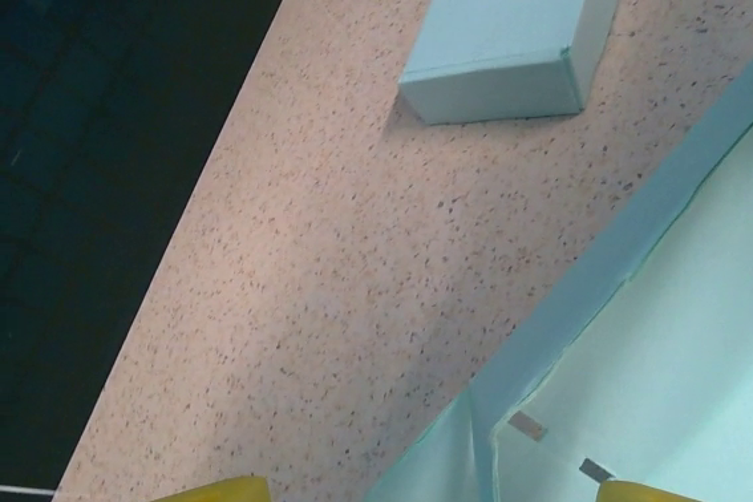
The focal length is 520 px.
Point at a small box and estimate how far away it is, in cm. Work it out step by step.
Position in the image: (502, 59)
Endpoints: (408, 61), (598, 61)
Size in pixels = 598 − 408 = 190 px
Actual size ≈ 10.8 cm
Depth = focal length × actual size / size in pixels = 520 × 10.8 / 190 = 29.6 cm
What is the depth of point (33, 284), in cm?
35.5
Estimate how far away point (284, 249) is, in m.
0.36
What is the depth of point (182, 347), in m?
0.37
